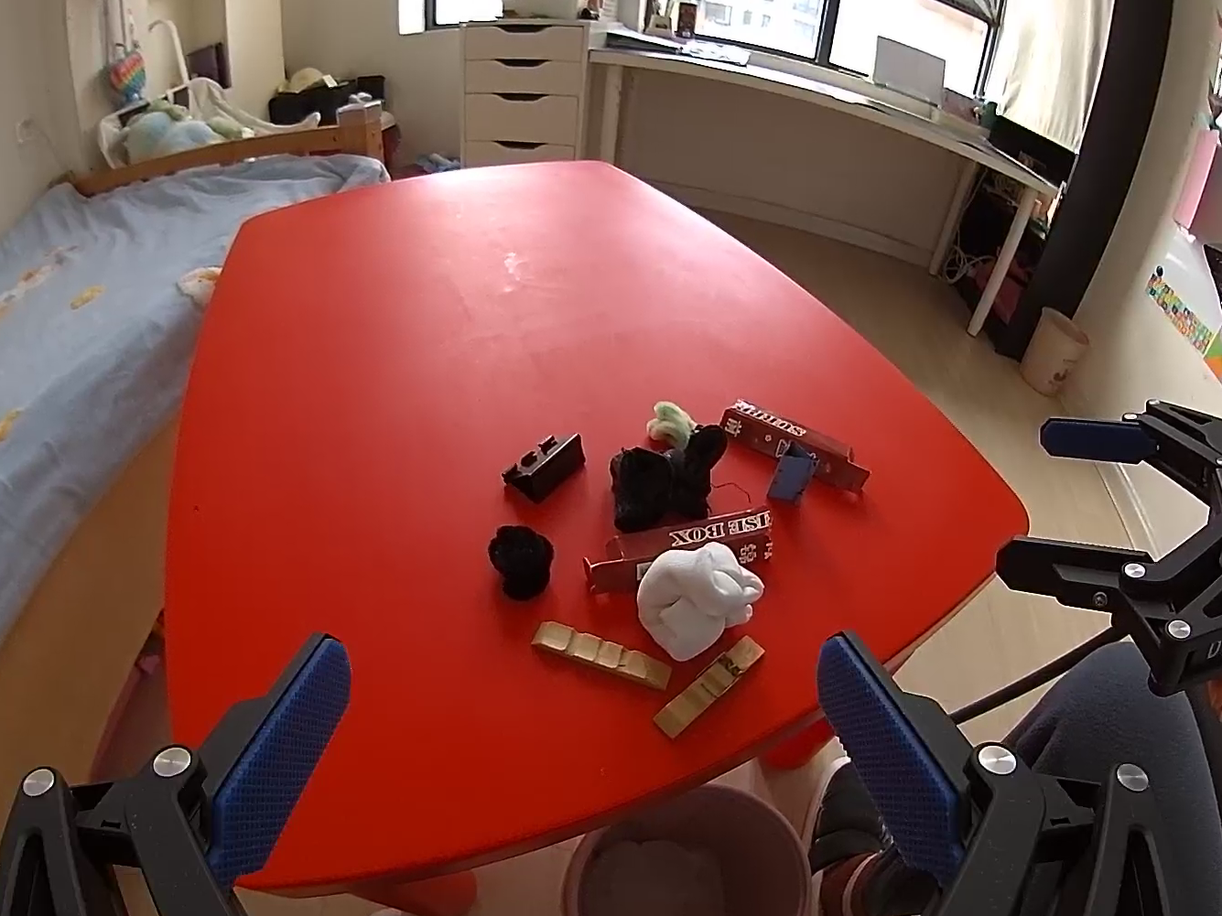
- On the screen, to get to the black ball, which vertical direction does the pink bin at (688, 890) need to take?
(A) down
(B) up
- (B) up
- What is the depth of the pink bin at (688, 890) relative to the black ball, as seen from the camera: farther or closer?
(A) farther
(B) closer
- (A) farther
- Please state how far the black ball at (521, 561) has to travel left/right, up/down and forward/back, in directions relative to the camera, to get to the white cloth wad at (693, 598).
(A) right by 6.9 cm, down by 1.0 cm, back by 3.4 cm
(B) left by 6.9 cm, down by 1.0 cm, back by 3.4 cm
- (A) right by 6.9 cm, down by 1.0 cm, back by 3.4 cm
